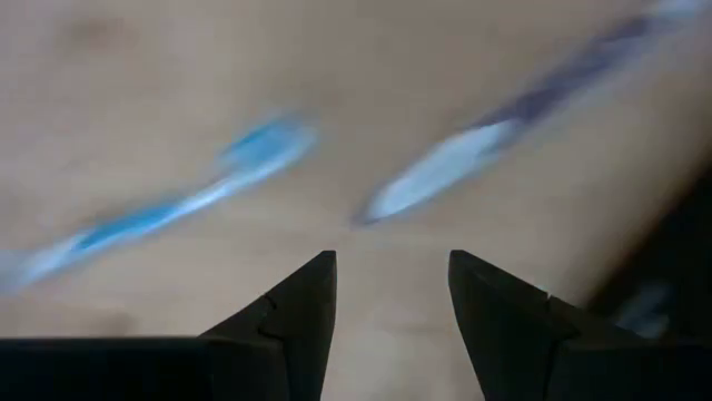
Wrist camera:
Measured in 3D, the distance from pixel (695, 121) to pixel (107, 265) is 283 mm.
A string stretched from pixel (116, 78) to pixel (334, 245) would measure 114 mm.
The distance between the camera and pixel (204, 292) comes out to 213 mm.
The direct distance between pixel (18, 355) and pixel (204, 292) works out to 191 mm.
Depth comparison of pixel (107, 265) and pixel (695, 121): the farther is pixel (107, 265).
The range from the camera to pixel (334, 245) is 181 mm.
Measured from the camera, pixel (18, 355) is 35 mm away.
